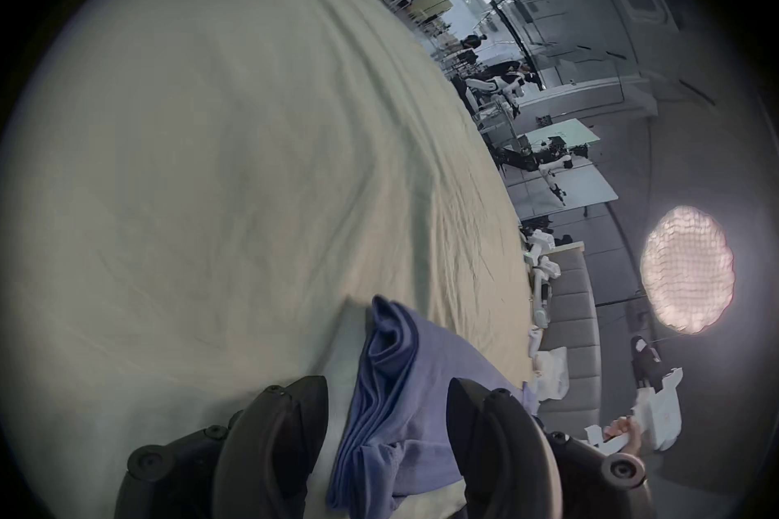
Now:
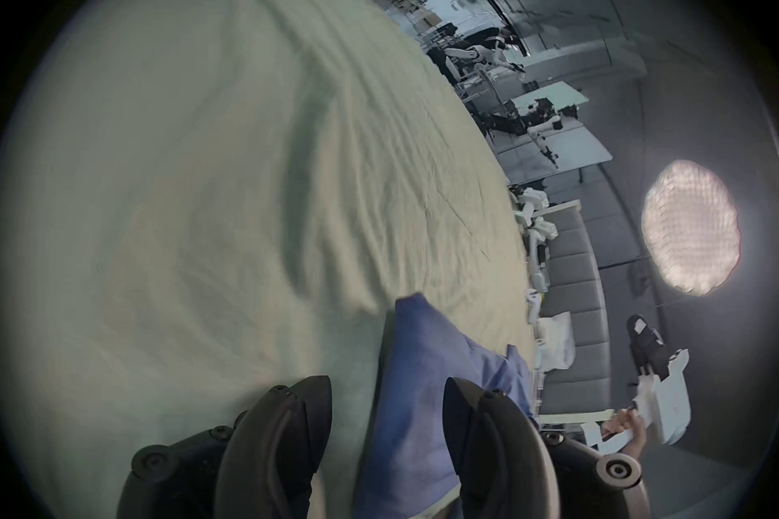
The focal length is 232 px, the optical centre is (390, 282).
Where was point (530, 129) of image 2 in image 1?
[542, 166]
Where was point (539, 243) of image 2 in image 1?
[543, 282]
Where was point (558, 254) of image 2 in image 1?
[559, 292]
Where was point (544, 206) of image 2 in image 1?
[551, 248]
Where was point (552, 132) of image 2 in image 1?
[561, 170]
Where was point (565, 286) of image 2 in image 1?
[564, 323]
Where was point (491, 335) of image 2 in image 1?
[504, 367]
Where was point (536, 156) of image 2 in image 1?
[544, 192]
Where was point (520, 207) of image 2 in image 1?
[529, 248]
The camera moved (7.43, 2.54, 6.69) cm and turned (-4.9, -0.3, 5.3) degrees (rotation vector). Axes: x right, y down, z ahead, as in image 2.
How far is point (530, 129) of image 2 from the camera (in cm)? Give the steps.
In image 1: (542, 166)
Lens distortion: too large to triangulate
Depth by eye ≈ 188.9 cm
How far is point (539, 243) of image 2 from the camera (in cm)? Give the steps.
In image 1: (543, 282)
Lens distortion: too large to triangulate
Depth by eye ≈ 91.9 cm
